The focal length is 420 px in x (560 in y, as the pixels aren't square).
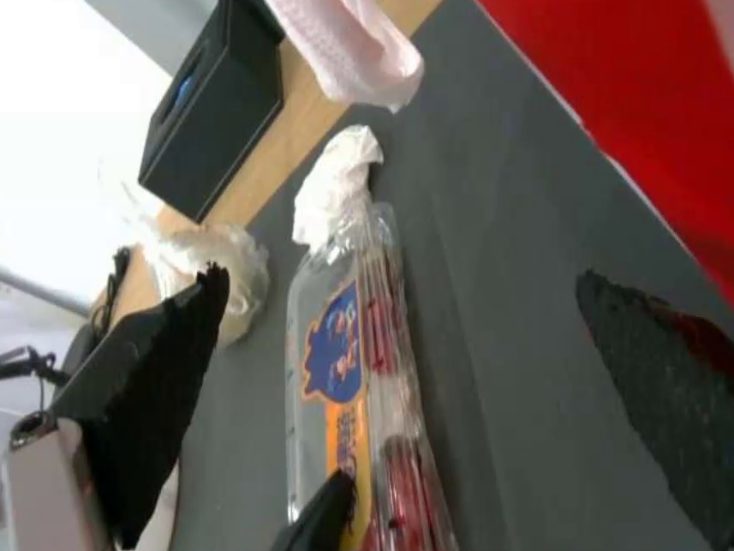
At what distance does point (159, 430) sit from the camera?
8.6cm

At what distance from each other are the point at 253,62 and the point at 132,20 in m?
0.274

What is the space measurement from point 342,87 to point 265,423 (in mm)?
284

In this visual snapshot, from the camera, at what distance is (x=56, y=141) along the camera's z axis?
70.7 cm

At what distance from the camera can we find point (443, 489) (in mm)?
229

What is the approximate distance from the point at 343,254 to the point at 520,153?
0.132 meters

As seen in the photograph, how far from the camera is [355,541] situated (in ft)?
0.678

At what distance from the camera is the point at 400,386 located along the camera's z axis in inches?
9.68

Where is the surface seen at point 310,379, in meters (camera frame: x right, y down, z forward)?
(-0.037, 0.051, 0.272)

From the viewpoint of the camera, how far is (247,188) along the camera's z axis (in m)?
0.543

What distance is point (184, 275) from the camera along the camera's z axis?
355 millimetres

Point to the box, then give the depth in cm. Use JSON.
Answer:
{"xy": [341, 352], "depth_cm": 26.2}

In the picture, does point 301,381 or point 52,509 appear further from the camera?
point 301,381

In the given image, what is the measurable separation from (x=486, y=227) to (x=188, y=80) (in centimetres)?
44.9

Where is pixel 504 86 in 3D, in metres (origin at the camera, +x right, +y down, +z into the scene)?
(0.099, -0.101, 0.296)

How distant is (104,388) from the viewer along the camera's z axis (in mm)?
76

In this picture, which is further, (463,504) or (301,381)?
(301,381)

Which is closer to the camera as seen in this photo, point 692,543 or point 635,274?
point 692,543
